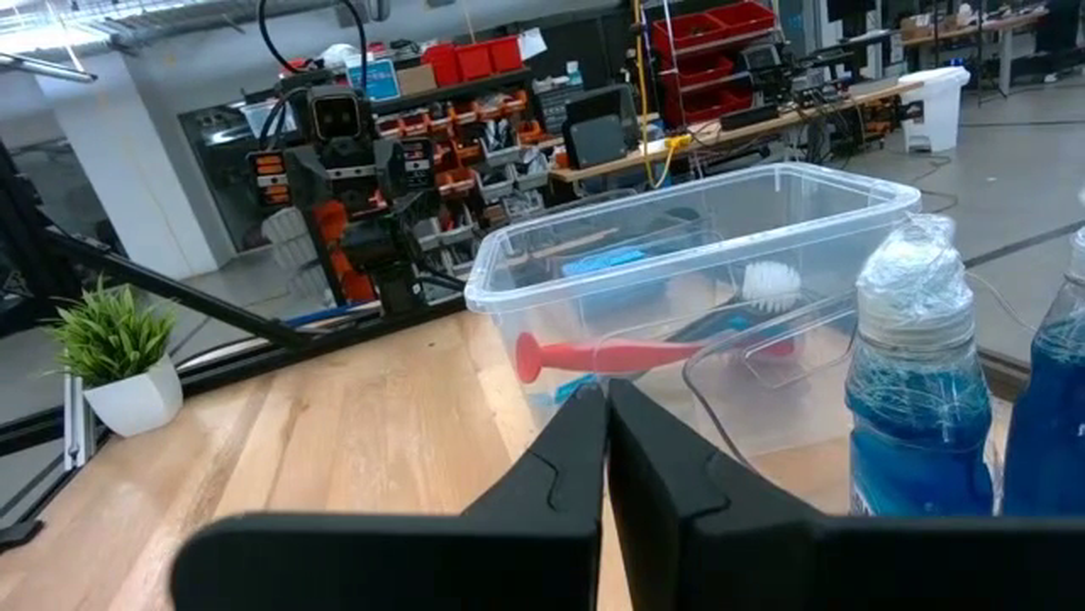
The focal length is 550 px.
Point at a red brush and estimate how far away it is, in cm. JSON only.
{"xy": [623, 355], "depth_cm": 33.4}
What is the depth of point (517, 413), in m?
0.472
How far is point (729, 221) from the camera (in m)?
0.462
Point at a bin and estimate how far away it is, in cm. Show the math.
Position in the image: (933, 133)
Edges: (933, 70), (941, 149)
Span in pixels = sqrt((941 - 933)**2 + (149 - 70)**2) = 79 px
True span ~ 58.1 cm
Distance = focal length * true span / span in pixels = 550 * 58.1 / 79 = 404.5 cm
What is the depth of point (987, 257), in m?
2.414
